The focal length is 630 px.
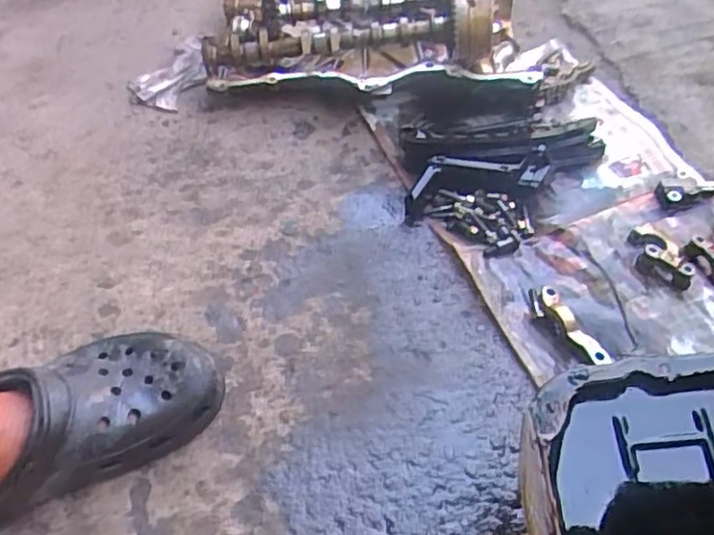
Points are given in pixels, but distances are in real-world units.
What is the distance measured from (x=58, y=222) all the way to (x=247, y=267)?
205mm

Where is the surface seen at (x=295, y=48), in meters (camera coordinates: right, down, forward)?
(-0.070, -0.253, 0.729)

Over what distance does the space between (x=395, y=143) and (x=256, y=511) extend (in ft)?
1.403

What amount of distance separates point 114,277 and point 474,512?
1.287 ft

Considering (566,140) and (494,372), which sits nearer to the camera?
(494,372)

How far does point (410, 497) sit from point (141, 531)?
0.205 m

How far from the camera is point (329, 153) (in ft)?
2.424

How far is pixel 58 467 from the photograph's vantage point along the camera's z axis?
1.476 ft

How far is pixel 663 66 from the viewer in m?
0.797

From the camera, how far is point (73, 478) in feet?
1.529

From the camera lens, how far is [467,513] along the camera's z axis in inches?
19.44

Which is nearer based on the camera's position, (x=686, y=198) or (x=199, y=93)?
(x=686, y=198)

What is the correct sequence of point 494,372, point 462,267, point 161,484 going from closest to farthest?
point 161,484
point 494,372
point 462,267

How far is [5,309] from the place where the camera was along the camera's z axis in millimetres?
584

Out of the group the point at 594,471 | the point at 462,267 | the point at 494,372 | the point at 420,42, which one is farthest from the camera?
the point at 420,42

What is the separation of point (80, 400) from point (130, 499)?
8.8cm

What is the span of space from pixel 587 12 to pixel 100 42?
643mm

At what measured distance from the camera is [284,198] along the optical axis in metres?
0.690

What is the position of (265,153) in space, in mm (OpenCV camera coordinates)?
(-106, -132, 731)

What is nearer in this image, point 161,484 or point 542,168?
point 161,484

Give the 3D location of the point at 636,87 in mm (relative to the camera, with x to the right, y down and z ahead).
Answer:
(349, -225, 790)

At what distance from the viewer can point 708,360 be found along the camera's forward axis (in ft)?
1.408

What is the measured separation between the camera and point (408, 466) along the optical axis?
1.686 ft
